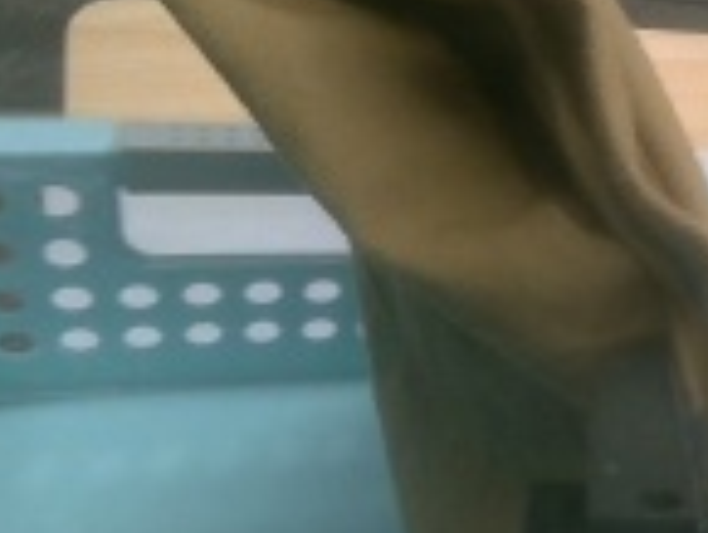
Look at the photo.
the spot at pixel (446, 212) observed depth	107 mm
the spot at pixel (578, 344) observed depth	103 mm
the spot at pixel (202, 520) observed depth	284 mm
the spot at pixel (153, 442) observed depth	297 mm
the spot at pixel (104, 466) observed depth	291 mm
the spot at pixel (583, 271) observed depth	102 mm
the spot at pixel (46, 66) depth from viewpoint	1333 mm
